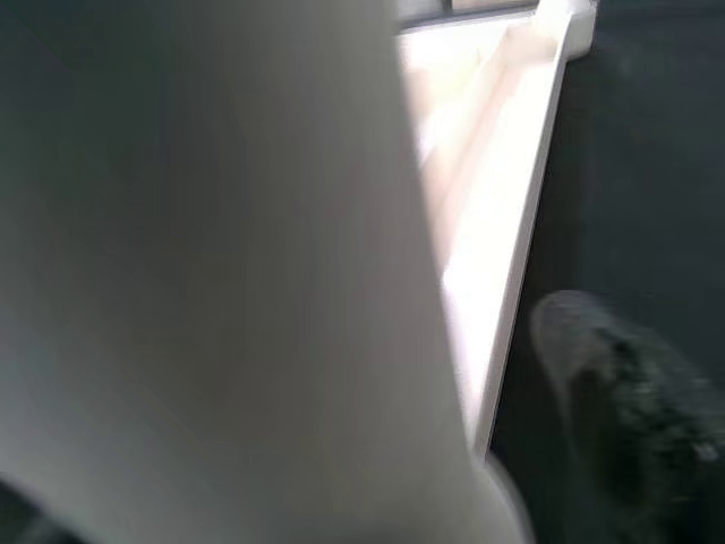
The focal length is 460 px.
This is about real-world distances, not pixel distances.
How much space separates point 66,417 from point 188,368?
0.059 feet

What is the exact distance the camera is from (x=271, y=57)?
0.044 metres

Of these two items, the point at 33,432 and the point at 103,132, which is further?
the point at 33,432

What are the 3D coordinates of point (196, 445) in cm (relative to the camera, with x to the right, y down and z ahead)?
(-2.1, 2.4, 6.1)

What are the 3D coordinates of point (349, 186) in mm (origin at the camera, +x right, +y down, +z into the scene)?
(-1, -8, 48)

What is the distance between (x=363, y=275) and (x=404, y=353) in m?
0.020

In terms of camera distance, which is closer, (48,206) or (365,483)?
(48,206)

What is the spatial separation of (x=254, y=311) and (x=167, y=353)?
0.010 metres

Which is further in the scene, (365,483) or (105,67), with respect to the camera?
(365,483)

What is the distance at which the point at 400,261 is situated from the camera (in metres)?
0.061

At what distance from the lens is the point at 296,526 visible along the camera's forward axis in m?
0.075

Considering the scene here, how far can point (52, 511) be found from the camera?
7.3 centimetres

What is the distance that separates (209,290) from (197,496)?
0.043 meters

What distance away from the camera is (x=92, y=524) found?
0.074m

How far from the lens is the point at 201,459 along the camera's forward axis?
0.210 feet

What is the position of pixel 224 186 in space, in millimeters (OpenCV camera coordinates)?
(-12, -7, 41)

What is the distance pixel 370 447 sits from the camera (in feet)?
0.262

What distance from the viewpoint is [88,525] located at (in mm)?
74

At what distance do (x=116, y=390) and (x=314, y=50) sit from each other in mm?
40

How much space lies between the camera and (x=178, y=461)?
6.5 centimetres

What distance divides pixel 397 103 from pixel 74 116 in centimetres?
3.3
